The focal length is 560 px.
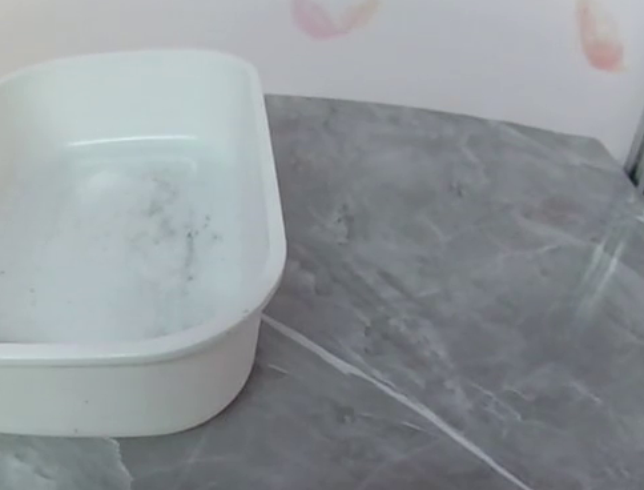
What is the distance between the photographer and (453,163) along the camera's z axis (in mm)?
385

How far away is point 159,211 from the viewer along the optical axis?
298 mm

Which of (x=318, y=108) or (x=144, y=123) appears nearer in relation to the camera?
(x=144, y=123)

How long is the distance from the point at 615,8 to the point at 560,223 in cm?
21.5

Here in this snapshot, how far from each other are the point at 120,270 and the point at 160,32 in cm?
23.5

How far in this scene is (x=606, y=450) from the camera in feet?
0.688

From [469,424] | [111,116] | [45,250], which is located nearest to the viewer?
[469,424]

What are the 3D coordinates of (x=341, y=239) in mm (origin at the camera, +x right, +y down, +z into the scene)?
(10, -3, 300)

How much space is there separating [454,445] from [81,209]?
0.227 metres

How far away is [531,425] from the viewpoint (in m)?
0.218

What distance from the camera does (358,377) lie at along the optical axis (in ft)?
0.750

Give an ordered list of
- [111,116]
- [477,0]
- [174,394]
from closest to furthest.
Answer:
[174,394] < [111,116] < [477,0]

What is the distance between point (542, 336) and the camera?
0.854ft

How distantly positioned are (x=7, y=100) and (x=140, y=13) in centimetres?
15.0

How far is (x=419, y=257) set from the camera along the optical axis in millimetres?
296

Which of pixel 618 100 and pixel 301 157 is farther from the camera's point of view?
pixel 618 100

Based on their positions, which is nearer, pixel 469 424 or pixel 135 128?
pixel 469 424

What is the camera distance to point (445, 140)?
41.0 cm

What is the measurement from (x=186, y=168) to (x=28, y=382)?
0.672 feet

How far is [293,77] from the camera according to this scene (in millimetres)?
435

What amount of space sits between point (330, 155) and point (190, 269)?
14.5cm

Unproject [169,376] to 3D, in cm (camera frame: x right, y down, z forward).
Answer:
(-4.5, 3.9, 16.1)

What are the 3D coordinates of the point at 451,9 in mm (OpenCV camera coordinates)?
(104, -185, 401)
